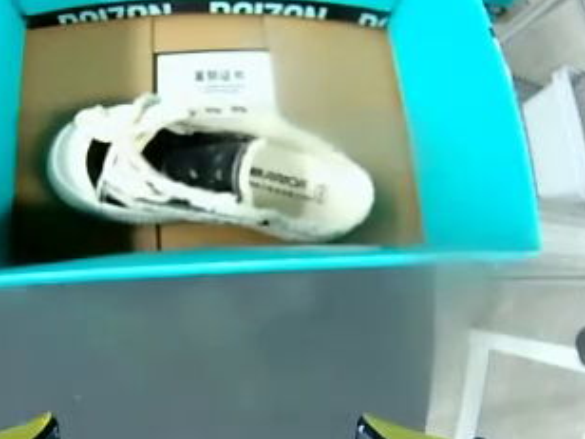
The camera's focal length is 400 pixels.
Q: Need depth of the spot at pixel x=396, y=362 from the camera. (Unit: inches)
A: 14.3
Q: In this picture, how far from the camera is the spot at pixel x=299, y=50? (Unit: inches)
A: 15.1
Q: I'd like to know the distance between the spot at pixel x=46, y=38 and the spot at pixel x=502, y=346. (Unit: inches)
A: 26.5
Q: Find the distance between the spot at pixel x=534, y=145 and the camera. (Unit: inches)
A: 17.5
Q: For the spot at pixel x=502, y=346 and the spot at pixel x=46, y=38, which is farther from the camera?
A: spot at pixel x=502, y=346
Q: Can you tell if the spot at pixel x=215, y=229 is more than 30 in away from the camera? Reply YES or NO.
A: NO
